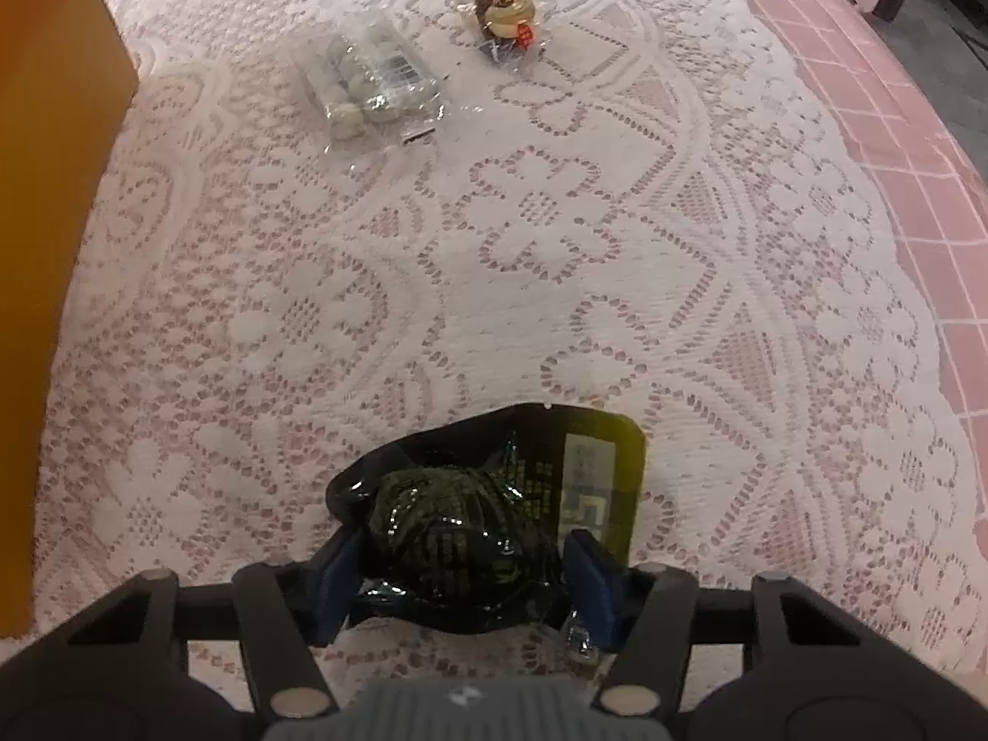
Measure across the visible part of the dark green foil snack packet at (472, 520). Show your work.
Actual size ~ 6.8 cm
Edges: (363, 531), (637, 505)
Size in pixels = sqrt((637 - 363)**2 + (531 - 505)**2) = 275 px
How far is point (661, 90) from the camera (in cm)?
22.4
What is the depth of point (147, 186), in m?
0.208
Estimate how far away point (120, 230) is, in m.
0.201
